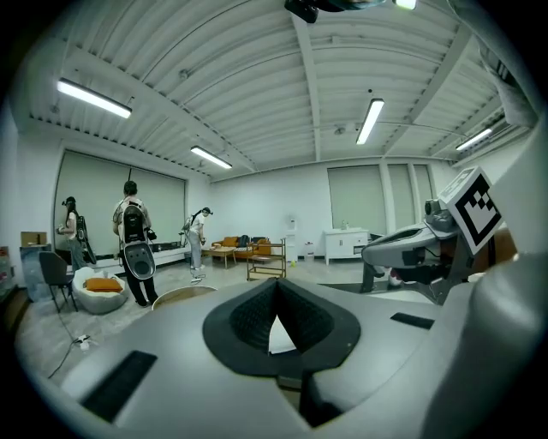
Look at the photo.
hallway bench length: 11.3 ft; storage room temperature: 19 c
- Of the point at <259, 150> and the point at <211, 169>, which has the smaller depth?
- The point at <259, 150> is closer to the camera.
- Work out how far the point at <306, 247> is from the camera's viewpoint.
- Roughly 10.8 ft.
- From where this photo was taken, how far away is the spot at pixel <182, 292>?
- 3.4 ft or so.
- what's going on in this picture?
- a wide-angle view from a gripper shows a white room with three people standing on the left, a beanbag with an orange cushion, some furniture along the back, and robot equipment with a black and white marker on the right.
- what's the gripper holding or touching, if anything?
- nothing that i can see
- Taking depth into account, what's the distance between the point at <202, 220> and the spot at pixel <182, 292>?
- approx 6.5 ft
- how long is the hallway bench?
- 11.3 ft
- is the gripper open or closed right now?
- the gripper looks partly open, with a gap between its two dark fingers.
